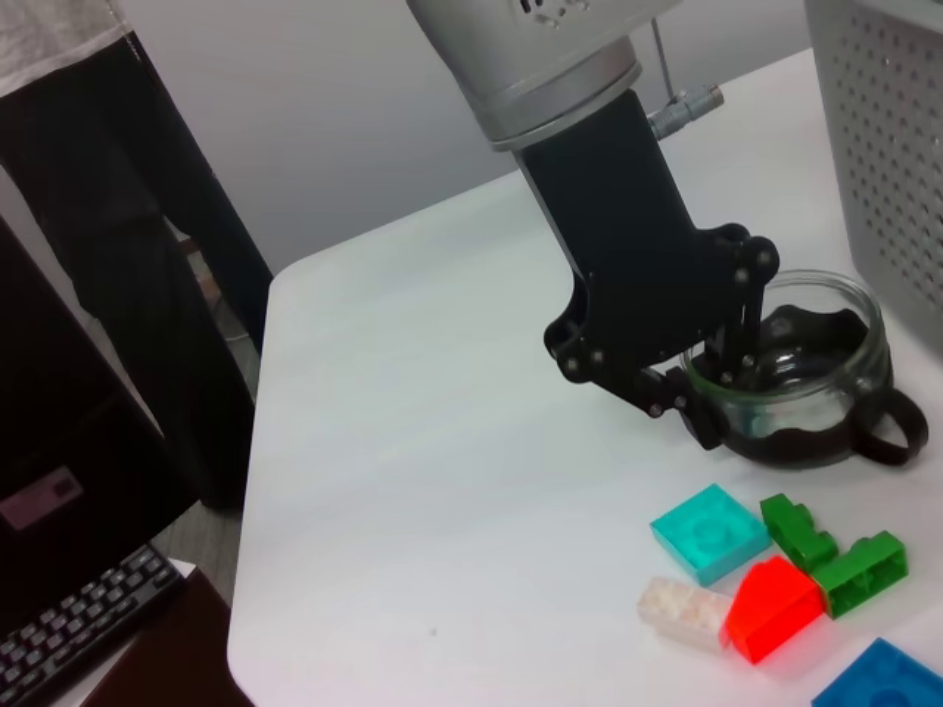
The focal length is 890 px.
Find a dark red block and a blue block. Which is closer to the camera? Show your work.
Dark red block: pixel (777, 603), depth: about 29.8 cm
Blue block: pixel (709, 533), depth: about 33.5 cm
Compare the depths: 29.8 < 33.5
Closer to the camera: dark red block
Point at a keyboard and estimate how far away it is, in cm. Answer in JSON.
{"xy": [74, 634], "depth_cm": 72.1}
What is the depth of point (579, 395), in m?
0.446
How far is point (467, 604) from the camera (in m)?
0.364
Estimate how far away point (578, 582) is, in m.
0.353
